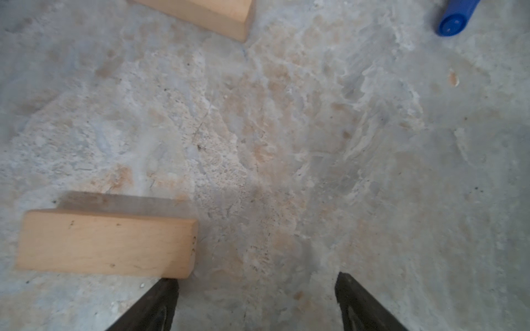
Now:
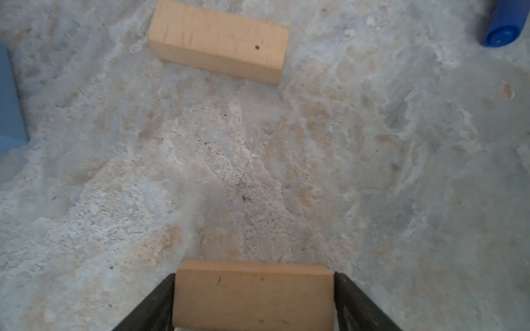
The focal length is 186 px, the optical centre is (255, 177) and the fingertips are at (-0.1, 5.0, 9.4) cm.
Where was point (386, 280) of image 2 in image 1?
[327, 236]
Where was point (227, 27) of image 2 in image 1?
out of view
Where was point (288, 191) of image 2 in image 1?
[243, 145]
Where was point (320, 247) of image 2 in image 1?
[268, 201]
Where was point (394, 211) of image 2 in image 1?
[341, 174]
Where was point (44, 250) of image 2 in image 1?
out of view
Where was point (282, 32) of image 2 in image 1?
out of view
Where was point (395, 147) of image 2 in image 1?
[349, 116]
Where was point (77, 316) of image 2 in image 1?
[12, 247]
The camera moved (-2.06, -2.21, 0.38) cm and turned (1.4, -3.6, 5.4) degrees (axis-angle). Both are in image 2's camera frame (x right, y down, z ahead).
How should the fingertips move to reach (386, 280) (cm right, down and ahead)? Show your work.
In image 1: (327, 236)
Lens distortion: small
With the camera's turn undone = (327, 236) rotated by (-1.4, 3.6, -5.4) degrees = (347, 235)
Parallax in y = 235 - 280 = -45 px
Pixels from centre = 235 - 177 = 58 px
Depth = (focal length * move down - pixels from centre * move ahead) / parallax = (186 * (-2.21) - 58 * 0.38) / (-45) = (-411.06 - 22.04) / (-45) = -433.1 / (-45) = 9.6 cm
Right of the camera ~ 6.9 cm
Down from the camera ~ 4.9 cm
From the fingertips = (right, down, depth) - fingertips = (6.9, 4.9, 9.6) - (-0.1, 5.0, 9.4) = (7.0, -0.1, 0.2) cm
Between the fingers? no
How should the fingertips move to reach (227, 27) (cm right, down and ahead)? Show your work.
In image 1: out of view, so can't triangulate
Depth ~ 10.4 cm
Right of the camera ~ -1.5 cm
Down from the camera ~ -7.9 cm
From the fingertips = (right, down, depth) - fingertips = (-1.5, -7.9, 10.4) - (-0.1, 5.0, 9.4) = (-1.4, -12.9, 1.0) cm
Between the fingers? no
